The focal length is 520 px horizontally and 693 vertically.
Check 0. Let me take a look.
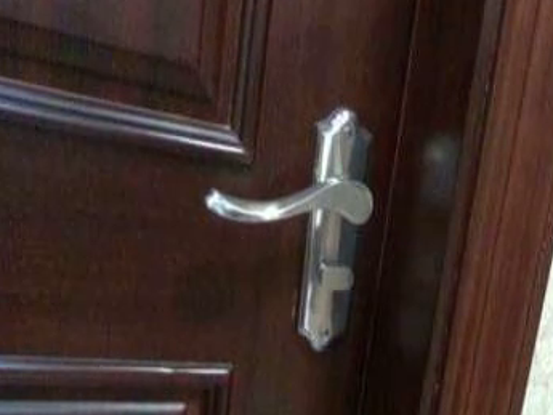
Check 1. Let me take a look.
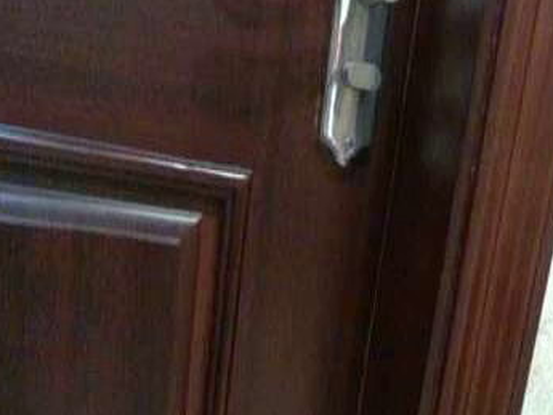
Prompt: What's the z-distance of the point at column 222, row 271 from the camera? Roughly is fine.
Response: approximately 42 cm

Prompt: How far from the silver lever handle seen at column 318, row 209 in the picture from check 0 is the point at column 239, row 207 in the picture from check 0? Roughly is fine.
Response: approximately 6 cm

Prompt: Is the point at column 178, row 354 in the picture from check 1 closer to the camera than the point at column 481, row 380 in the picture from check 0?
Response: no

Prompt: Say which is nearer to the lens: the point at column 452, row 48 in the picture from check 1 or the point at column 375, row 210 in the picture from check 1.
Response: the point at column 452, row 48 in the picture from check 1

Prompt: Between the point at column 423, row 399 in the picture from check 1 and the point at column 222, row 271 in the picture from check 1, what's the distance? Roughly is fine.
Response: approximately 17 cm

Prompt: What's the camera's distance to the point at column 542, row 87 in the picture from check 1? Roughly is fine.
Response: approximately 32 cm

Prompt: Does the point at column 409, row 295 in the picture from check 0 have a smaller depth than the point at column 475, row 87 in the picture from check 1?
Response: no

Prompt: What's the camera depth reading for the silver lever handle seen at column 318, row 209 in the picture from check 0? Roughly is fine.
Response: approximately 37 cm

